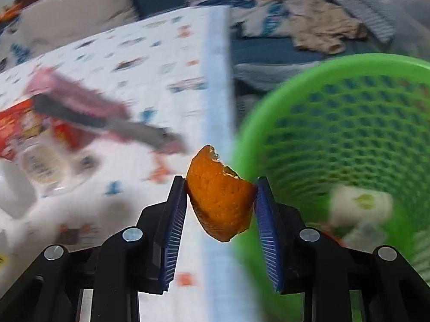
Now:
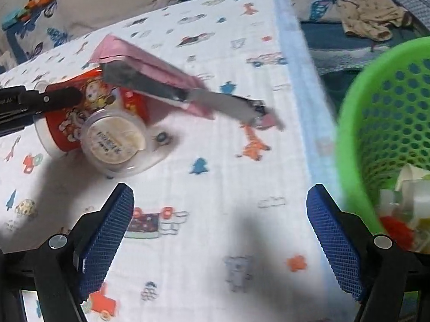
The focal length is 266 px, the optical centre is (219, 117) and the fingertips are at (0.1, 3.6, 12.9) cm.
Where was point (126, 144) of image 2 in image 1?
[56, 167]
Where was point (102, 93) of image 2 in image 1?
[37, 122]
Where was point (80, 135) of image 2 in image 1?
[17, 159]
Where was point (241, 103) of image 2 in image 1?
[150, 131]
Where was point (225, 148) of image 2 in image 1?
[136, 172]
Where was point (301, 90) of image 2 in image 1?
[214, 116]
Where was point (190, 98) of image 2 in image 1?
[109, 126]
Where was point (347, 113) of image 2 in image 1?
[248, 139]
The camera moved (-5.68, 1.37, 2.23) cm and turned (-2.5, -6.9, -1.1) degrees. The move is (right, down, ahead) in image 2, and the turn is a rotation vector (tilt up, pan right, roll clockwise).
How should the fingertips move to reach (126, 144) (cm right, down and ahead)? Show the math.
Same point in image 1: (56, 167)
Lens distortion: too large to triangulate
Depth by eye ≈ 23.1 cm
Right of the camera ≈ -8.4 cm
Down from the camera ≈ 2.5 cm
Offset = (right, down, depth) − fingertips = (-8.4, 2.5, 23.1) − (0.1, 3.6, 12.9) = (-8.5, -1.1, 10.2) cm
If I closed now, would that point be between the fingertips? no
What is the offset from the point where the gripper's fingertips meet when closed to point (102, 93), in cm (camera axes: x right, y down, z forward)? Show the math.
Same point in image 1: (37, 122)
Lens distortion: too large to triangulate
Depth by eye ≈ 23.9 cm
Right of the camera ≈ -11.3 cm
Down from the camera ≈ -2.3 cm
Offset = (right, down, depth) − fingertips = (-11.3, -2.3, 23.9) − (0.1, 3.6, 12.9) = (-11.4, -5.9, 11.0) cm
If I closed now, would that point be between the fingertips? no
